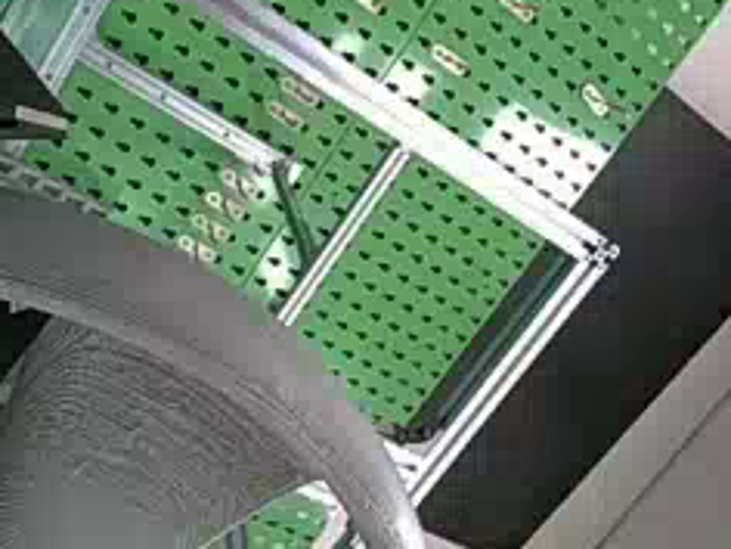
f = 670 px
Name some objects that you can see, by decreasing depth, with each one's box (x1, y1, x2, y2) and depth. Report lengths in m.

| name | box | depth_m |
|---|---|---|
| green perforated metal panel | [297, 161, 542, 425] | 1.372 |
| green perforated metal panel | [28, 65, 285, 285] | 1.211 |
| aluminum profile frame | [81, 37, 285, 177] | 1.089 |
| aluminum profile frame | [279, 149, 412, 326] | 0.801 |

